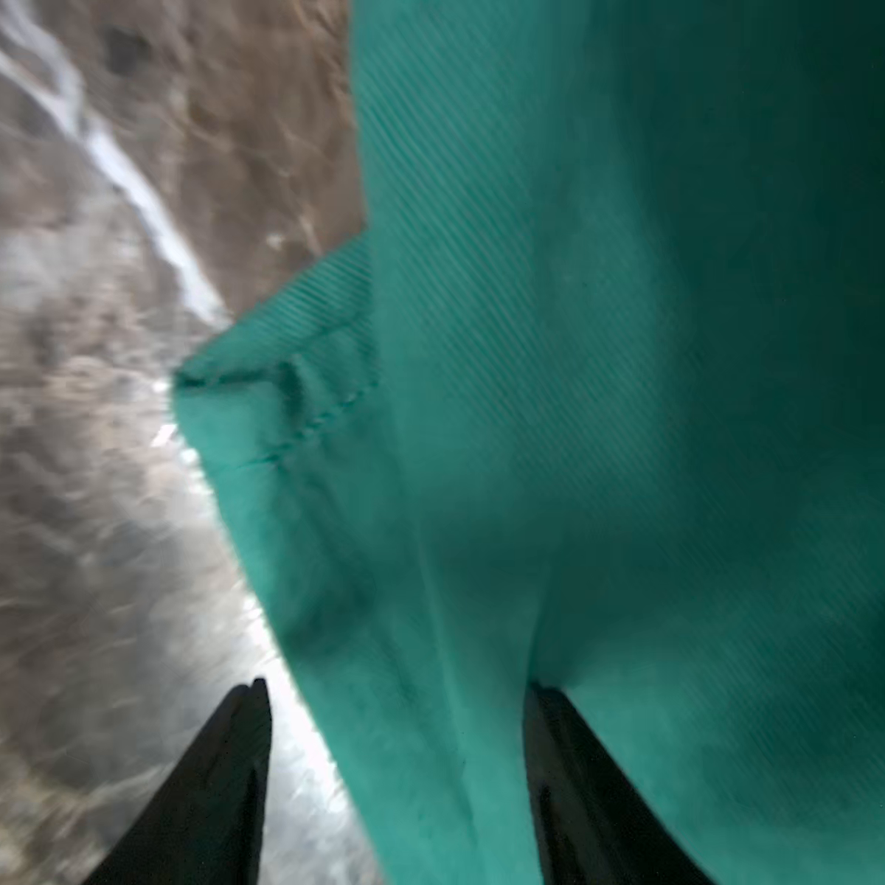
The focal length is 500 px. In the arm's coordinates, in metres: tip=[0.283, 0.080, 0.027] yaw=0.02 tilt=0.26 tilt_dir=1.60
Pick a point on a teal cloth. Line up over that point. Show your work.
Teal cloth: pixel (672, 434)
Spot straight below the gripper: (410, 673)
Offset right in the image ~ 0.048 m
Offset up in the image ~ 0.050 m
Image right, in the arm's axes = (cos(yaw), sin(yaw)) = (cos(0.02), sin(0.02)) = (1.000, 0.020)
Image up, in the arm's axes = (-sin(yaw), cos(yaw)) = (-0.020, 1.000)
Move = offset right * image right + offset up * image up = 0.048 * (1.000, 0.020) + 0.050 * (-0.020, 1.000) = (0.047, 0.051) m
Goal = tip + move = (0.283, 0.080) + (0.047, 0.051) = (0.330, 0.131) m
Distance to move = sqrt(0.047**2 + 0.051**2) = 0.069 m
Lined up before moving (within 0.02 m)? 0.069 >= 0.02, so no
